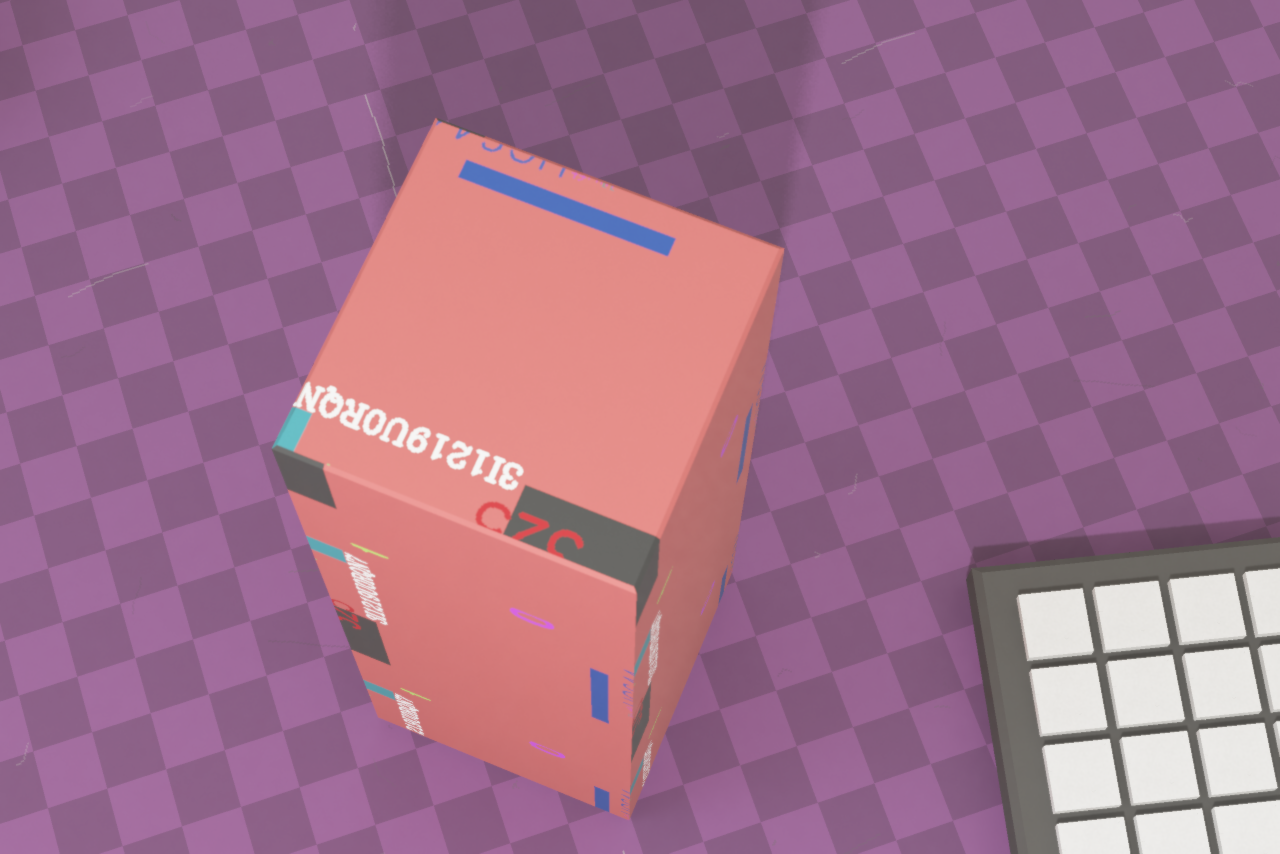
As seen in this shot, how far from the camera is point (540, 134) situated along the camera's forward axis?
0.644 m

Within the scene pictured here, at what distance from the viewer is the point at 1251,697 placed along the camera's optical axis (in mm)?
574

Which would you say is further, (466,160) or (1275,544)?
(1275,544)

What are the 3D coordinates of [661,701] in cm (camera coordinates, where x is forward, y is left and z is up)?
(53.5, -0.5, -6.2)

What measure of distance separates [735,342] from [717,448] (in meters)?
0.033

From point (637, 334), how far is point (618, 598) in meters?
0.046

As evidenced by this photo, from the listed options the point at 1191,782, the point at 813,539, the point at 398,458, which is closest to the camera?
the point at 398,458

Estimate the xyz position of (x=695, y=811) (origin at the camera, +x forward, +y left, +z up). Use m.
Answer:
(0.579, -0.014, -0.094)

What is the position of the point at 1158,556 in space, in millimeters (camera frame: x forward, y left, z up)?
(589, -129, -32)

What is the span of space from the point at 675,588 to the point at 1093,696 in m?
0.156

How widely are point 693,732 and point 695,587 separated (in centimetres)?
8.9

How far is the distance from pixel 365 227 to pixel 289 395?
52mm

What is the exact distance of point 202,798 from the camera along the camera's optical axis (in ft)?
1.900

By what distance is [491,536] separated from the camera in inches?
15.67

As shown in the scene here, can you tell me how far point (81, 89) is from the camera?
0.647 metres

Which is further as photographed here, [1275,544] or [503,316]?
[1275,544]

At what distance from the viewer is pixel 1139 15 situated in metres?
0.659

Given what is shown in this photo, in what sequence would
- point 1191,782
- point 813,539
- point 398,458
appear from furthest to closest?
point 813,539, point 1191,782, point 398,458

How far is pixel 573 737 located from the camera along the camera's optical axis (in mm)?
517

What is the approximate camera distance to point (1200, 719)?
1.884 feet

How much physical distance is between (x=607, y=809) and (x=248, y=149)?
0.676 ft

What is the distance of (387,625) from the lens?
1.607 feet
